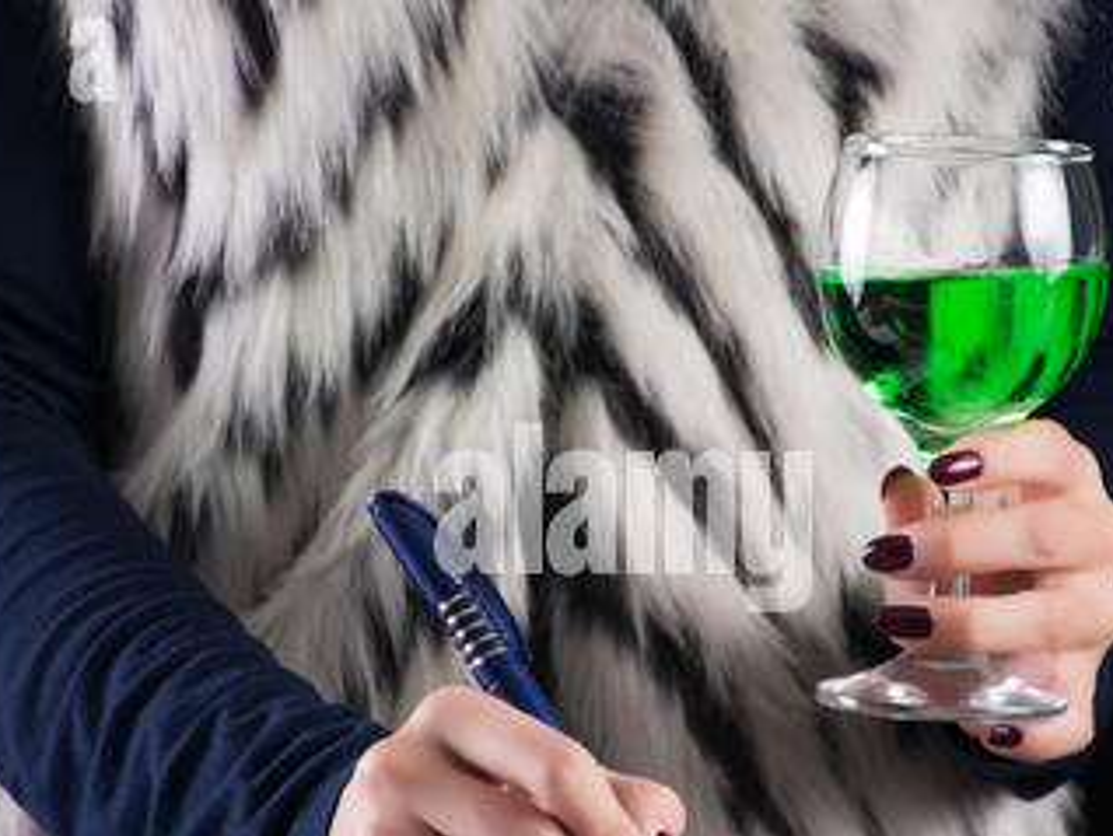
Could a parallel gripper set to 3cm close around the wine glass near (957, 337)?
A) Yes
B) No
B)
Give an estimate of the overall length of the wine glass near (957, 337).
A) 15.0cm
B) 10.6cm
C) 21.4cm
A)
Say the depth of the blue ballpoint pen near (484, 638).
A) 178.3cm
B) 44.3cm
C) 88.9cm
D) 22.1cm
C)
